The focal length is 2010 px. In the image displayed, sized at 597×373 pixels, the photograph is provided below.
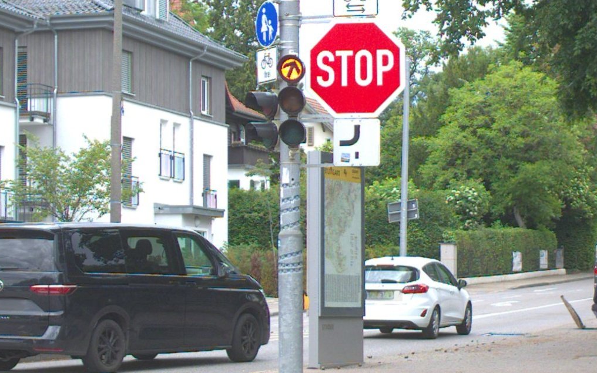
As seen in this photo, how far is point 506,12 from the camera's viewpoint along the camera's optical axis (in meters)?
29.5

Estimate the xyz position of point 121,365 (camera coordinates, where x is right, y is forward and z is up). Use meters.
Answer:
(-2.25, 25.53, -2.26)

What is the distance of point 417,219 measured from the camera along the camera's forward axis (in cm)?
7304

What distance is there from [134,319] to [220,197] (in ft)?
168

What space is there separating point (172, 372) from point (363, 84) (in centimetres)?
721

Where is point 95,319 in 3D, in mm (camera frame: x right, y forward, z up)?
(-2477, 24560, -1610)

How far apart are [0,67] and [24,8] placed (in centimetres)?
202

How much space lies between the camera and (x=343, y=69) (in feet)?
59.3

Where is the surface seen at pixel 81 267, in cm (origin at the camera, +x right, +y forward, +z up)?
(-262, 2438, -98)

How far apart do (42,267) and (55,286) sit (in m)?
0.36

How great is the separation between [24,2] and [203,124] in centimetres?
1509

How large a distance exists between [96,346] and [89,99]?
145ft

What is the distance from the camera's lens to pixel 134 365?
2563cm

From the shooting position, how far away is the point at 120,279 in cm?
2514

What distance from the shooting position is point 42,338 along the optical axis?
24.1 meters

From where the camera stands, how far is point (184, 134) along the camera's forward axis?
7339 centimetres

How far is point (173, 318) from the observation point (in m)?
25.7

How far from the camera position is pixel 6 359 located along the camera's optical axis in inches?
1009
